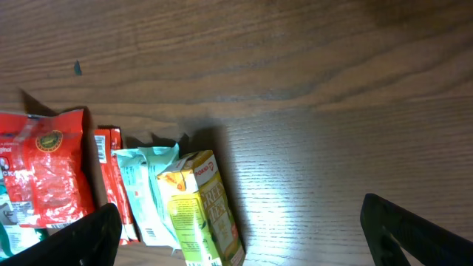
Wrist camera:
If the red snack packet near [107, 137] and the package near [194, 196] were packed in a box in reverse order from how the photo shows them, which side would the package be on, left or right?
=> Left.
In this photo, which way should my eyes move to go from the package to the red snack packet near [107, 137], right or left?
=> Left.
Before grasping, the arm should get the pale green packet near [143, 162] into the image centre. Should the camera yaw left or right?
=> Left.
